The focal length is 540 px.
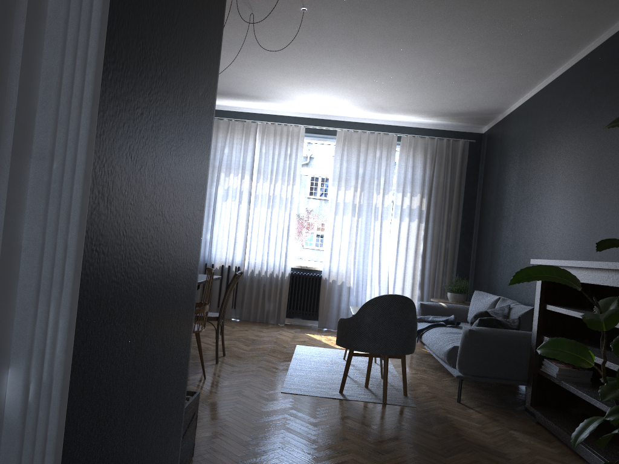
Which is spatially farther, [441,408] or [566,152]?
[566,152]

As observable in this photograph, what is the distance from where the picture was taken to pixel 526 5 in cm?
391

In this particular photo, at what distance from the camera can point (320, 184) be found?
7.83 metres

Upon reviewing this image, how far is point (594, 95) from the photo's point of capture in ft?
14.2

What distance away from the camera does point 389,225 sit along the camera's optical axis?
739 centimetres

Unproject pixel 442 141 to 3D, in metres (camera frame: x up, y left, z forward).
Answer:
(1.37, -1.83, 7.40)

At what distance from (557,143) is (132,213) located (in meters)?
4.64

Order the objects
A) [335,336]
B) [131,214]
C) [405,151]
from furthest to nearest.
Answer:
[405,151], [335,336], [131,214]

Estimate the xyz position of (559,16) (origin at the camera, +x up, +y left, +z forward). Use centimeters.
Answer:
(168, -187, 401)

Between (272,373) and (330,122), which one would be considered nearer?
(272,373)

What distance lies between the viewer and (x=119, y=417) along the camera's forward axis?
1.36m

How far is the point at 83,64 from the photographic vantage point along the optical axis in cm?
89

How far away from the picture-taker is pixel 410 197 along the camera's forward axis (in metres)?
7.39

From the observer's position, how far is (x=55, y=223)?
2.86 feet

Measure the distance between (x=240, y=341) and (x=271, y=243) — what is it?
1898 mm

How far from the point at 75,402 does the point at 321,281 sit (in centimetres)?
637

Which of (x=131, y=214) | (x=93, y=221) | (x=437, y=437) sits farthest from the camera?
(x=437, y=437)

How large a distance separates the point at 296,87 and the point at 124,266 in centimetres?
551

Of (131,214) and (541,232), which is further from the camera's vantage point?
(541,232)

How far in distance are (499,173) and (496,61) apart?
1905 mm

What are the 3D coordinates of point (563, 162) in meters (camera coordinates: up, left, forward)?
(0.70, -2.27, 4.79)

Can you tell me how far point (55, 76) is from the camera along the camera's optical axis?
2.83 feet

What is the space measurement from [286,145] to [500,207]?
9.65ft
